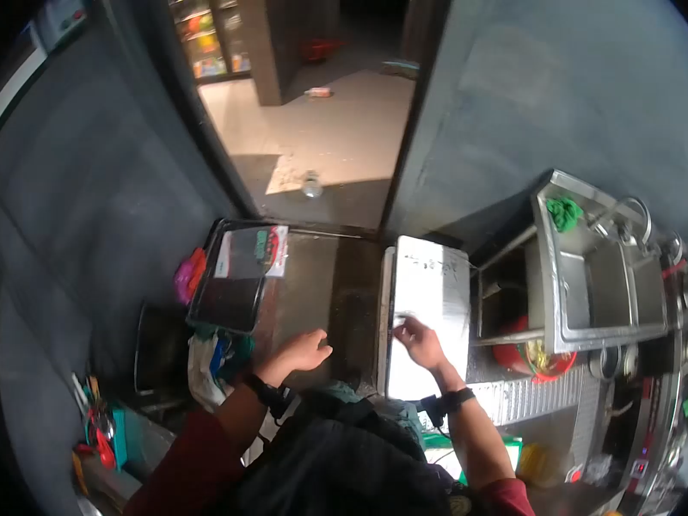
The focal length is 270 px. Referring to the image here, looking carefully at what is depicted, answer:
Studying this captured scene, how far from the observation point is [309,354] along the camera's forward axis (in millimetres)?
487

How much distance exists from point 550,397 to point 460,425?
165.6 centimetres

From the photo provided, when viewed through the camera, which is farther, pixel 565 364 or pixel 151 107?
pixel 565 364

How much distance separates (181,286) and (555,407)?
2446 mm

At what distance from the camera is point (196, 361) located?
104.7cm

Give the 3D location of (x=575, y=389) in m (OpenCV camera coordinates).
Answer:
(1.677, 0.969, 1.181)

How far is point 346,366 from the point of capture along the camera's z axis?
1.298 meters

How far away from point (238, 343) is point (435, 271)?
3.354 feet

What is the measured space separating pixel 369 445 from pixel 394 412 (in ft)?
1.630

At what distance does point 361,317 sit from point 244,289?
63.6 centimetres

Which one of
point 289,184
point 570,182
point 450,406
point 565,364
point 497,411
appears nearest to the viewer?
point 450,406

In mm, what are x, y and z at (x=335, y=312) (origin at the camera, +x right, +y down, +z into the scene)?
(-45, 296, 1416)

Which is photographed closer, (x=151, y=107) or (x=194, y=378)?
(x=151, y=107)

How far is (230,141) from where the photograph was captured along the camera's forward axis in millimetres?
2008

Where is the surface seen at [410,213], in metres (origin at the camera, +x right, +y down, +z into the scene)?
(0.295, -0.197, 1.137)

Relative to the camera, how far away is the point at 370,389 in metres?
1.262

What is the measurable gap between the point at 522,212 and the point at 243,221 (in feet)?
4.646

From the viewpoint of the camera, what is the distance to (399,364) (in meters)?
0.960

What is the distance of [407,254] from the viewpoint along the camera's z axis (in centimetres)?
112.5

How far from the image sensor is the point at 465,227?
1.196 m

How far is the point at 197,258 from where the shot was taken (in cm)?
122.2

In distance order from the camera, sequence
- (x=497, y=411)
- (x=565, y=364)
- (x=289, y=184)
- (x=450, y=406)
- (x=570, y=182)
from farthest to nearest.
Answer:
(x=289, y=184), (x=497, y=411), (x=565, y=364), (x=570, y=182), (x=450, y=406)
